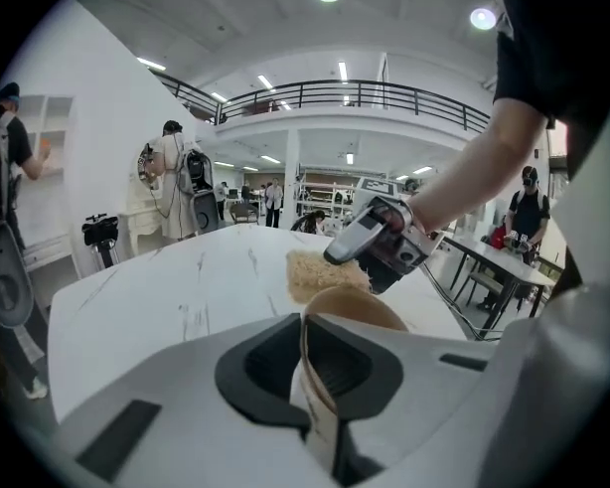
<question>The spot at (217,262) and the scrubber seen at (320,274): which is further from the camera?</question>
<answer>the spot at (217,262)</answer>
